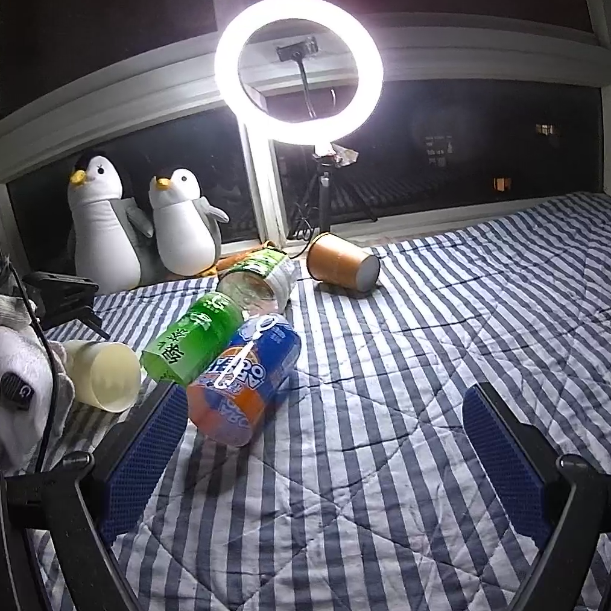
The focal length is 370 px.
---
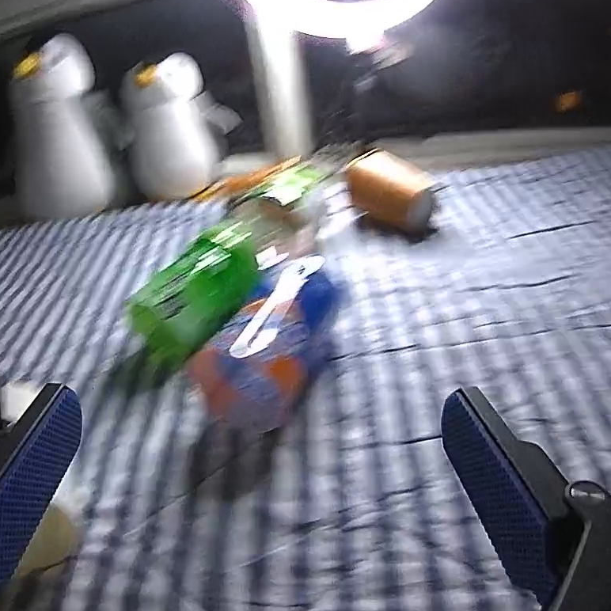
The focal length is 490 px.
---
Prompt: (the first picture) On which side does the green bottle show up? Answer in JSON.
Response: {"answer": "left"}

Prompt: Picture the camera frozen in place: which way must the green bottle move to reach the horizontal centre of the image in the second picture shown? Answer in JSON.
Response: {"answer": "right"}

